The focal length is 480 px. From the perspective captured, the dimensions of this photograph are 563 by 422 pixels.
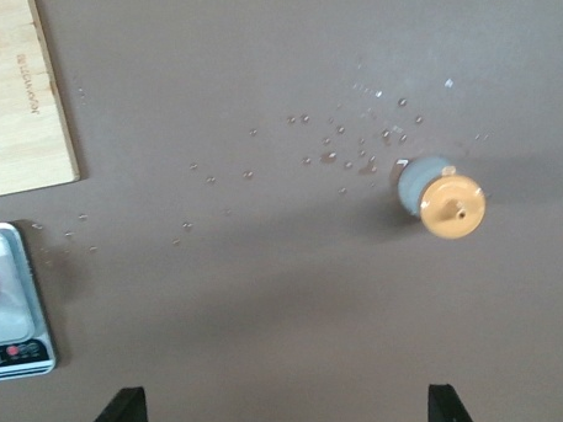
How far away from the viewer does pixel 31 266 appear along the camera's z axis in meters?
0.64

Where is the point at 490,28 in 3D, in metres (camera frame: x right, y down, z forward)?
(0.229, -0.199, 0.504)

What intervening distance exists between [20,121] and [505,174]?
576 millimetres

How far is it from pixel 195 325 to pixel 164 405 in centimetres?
12.6

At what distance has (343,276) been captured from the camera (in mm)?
576

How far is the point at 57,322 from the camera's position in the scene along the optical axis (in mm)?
652

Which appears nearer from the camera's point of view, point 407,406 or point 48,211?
point 407,406

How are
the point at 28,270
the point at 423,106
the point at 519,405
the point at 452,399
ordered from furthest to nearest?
the point at 28,270 → the point at 519,405 → the point at 423,106 → the point at 452,399

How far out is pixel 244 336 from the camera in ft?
2.00

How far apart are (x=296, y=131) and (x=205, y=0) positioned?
0.589 feet

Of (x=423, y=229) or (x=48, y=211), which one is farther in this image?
(x=48, y=211)

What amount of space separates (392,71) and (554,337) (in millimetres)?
371

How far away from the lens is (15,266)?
0.61 m

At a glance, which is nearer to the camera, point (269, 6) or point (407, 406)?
point (269, 6)

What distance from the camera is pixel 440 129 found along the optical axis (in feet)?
1.74

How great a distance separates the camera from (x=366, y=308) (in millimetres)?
578

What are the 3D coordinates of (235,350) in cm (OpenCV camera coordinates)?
(-5.8, 17.9, 61.6)

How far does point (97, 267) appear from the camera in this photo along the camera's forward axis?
0.63 m

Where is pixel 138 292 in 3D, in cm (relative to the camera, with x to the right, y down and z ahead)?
(-18.2, 10.5, 62.5)

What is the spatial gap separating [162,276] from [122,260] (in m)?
0.06

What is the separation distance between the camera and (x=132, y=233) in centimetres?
61.4

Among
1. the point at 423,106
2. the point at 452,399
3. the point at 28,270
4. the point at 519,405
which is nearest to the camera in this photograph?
the point at 452,399

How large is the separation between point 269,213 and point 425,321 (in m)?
0.23
